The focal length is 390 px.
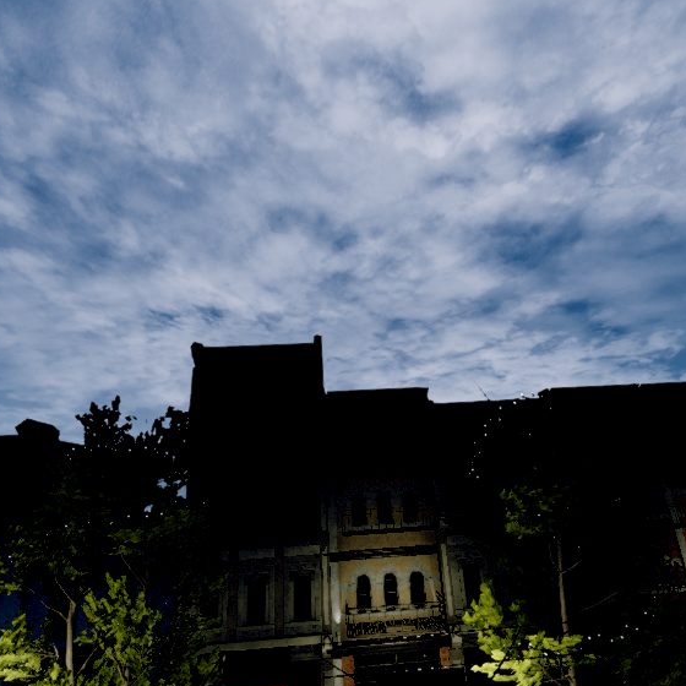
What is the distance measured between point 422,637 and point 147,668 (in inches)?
336

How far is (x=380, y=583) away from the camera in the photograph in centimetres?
1371

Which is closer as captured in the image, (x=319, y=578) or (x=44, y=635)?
(x=44, y=635)

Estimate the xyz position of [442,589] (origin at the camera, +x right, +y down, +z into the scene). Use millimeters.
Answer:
(3604, 8927, 13455)

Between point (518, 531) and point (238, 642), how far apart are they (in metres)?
10.0

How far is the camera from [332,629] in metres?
13.1

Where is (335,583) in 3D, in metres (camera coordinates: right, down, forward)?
(-0.25, 8.70, 13.59)

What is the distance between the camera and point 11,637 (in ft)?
27.0

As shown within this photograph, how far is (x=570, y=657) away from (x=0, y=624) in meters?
17.6

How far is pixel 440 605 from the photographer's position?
12359 millimetres

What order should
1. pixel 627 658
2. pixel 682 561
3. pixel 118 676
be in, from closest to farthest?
pixel 627 658 < pixel 118 676 < pixel 682 561

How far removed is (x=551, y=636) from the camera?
12803 millimetres

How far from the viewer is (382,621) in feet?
43.4

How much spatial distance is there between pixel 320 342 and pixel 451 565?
32.1 ft

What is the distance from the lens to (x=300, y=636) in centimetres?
1286

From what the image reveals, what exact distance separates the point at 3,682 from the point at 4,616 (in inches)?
73.4

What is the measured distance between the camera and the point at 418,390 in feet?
52.6

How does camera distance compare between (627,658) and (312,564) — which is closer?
(627,658)

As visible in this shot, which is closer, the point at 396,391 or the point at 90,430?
the point at 90,430

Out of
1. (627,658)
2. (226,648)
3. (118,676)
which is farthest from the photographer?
(226,648)

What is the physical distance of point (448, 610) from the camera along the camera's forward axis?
1312 cm

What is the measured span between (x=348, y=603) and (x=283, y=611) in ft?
7.46

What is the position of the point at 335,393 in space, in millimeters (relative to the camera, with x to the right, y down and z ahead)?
(-276, 2197, 15906)
